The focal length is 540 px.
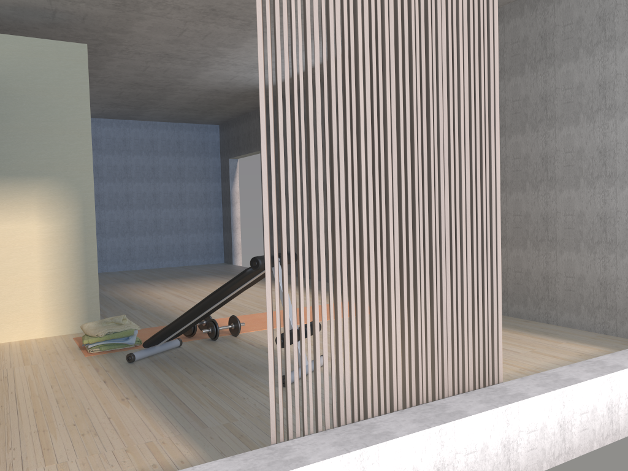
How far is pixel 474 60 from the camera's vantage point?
221cm

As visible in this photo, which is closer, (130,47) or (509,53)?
(509,53)

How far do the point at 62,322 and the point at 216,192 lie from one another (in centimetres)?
640

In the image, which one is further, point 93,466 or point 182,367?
point 182,367

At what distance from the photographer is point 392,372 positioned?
2.04 m

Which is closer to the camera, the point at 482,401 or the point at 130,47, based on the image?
the point at 482,401

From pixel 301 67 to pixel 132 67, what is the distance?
532cm

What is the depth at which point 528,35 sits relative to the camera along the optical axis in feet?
15.1

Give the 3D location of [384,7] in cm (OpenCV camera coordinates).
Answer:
(25, -83, 197)

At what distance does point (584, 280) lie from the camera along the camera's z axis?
4.27 metres

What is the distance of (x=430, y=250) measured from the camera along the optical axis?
84.1 inches

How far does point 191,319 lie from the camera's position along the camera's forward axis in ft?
12.1

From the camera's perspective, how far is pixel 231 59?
6.22 metres

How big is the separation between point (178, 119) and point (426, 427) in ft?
30.2

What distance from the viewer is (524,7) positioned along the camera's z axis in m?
4.62

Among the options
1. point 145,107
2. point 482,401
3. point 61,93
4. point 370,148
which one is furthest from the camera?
point 145,107

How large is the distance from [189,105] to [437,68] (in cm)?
726

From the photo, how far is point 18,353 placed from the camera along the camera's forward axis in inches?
161

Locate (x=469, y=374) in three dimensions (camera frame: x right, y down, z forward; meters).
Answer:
(0.64, 0.57, 2.24)

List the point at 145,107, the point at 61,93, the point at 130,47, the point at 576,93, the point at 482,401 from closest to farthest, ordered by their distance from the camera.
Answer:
the point at 482,401 → the point at 576,93 → the point at 61,93 → the point at 130,47 → the point at 145,107

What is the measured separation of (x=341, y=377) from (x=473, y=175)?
98cm

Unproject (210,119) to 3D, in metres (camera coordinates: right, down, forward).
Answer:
(-1.94, -2.17, 10.23)

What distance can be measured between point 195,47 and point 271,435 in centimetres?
489
